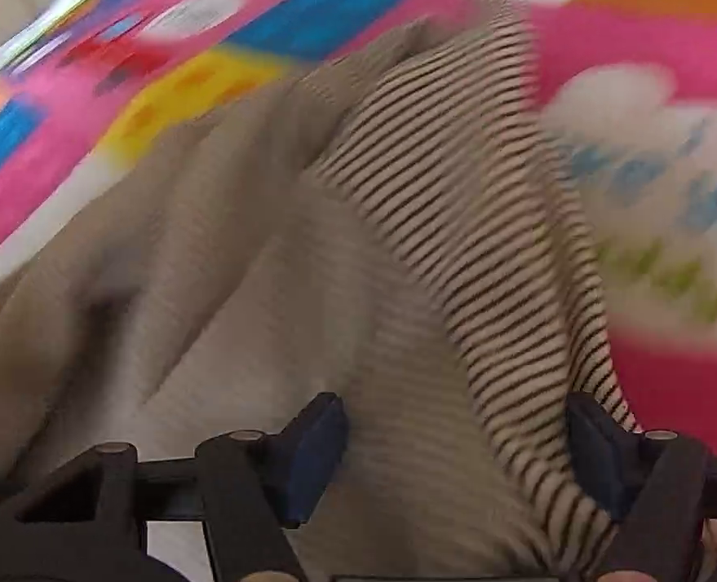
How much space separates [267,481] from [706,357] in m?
0.120

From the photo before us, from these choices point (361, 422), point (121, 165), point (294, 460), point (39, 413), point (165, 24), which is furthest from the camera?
point (165, 24)

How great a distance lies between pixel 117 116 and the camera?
336 mm

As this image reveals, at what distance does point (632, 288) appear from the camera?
0.163m

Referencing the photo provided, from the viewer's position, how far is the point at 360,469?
0.390ft

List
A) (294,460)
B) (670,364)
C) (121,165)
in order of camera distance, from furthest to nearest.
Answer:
(121,165), (670,364), (294,460)

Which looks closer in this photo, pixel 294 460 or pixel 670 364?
pixel 294 460

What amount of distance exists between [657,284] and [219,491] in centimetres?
13.6

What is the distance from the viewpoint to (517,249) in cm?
13.9

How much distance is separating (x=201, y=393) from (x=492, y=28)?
0.133 m

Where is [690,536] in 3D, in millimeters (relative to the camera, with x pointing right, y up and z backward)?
(38, -30, -61)

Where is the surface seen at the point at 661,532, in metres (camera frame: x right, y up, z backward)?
(0.035, -0.030, -0.062)

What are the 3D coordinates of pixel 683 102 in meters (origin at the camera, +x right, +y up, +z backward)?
(0.119, 0.070, -0.195)

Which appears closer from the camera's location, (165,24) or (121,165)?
(121,165)

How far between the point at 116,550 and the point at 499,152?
4.93 inches

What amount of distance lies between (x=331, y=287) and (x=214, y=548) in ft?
0.268

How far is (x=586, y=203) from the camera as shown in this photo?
184mm

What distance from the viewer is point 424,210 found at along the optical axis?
14.4 cm

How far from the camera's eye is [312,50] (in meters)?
0.309

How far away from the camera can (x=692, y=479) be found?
73 mm

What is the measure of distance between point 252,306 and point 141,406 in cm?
3.8

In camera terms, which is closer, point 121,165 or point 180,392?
point 180,392

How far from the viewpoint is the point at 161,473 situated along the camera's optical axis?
0.284 ft
